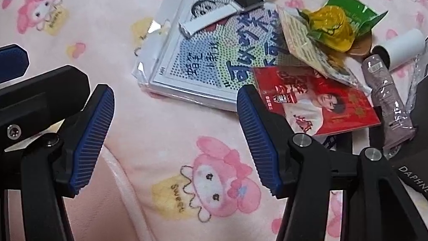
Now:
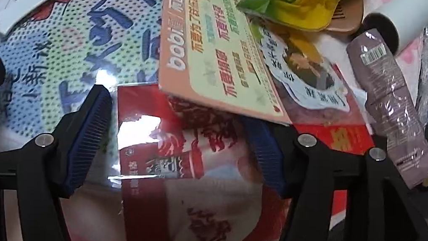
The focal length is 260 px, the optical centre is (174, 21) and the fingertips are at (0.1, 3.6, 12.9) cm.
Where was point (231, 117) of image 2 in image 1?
[304, 81]
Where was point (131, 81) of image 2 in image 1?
[261, 63]
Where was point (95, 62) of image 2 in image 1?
[243, 53]
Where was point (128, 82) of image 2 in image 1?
[260, 63]
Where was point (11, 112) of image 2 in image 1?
[199, 73]
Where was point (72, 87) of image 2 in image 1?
[233, 63]
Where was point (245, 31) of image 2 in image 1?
[310, 46]
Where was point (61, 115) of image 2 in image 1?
[229, 75]
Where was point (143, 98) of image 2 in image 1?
[267, 71]
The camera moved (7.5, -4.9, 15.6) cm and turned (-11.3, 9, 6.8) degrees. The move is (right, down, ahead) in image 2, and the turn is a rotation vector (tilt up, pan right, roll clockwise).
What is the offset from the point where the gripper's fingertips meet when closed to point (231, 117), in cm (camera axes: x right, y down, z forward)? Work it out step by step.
Same point in image 1: (304, 81)
Lens distortion: noticeable, but triangulation still works here
Corrected for the turn = (304, 81) rotated by (11.3, -9, -6.8) degrees = (257, 15)
Disparity in y = 15 - 117 = -102 px
Pixels from centre = 15 - 21 = -6 px
Depth = (focal length × move down - pixels from centre × move ahead) / disparity = (260 × (-4.9) - (-6) × 15.6) / (-102) = (-1274 - (-93.6)) / (-102) = -1180.4 / (-102) = 11.6 cm
Right of the camera ≈ 2.7 cm
Down from the camera ≈ 4.6 cm
From the fingertips = (right, down, depth) - fingertips = (2.7, 4.6, 11.6) - (0.1, 3.6, 12.9) = (2.6, 1.0, -1.3) cm
If I closed now, would that point be between the fingertips? maybe
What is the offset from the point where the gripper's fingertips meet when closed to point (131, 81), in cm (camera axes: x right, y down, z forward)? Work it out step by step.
Same point in image 1: (261, 63)
Lens distortion: too large to triangulate
Depth ≈ 13.1 cm
Right of the camera = (x - centre x) × depth / focal length = (131 - 174) × 13.1 / 260 = -2.2 cm
Down from the camera = (y - centre y) × depth / focal length = (81 - 21) × 13.1 / 260 = 3.0 cm
From the fingertips = (right, down, depth) - fingertips = (-2.2, 3.0, 13.1) - (0.1, 3.6, 12.9) = (-2.3, -0.6, 0.2) cm
If I closed now, would that point be between the fingertips? maybe
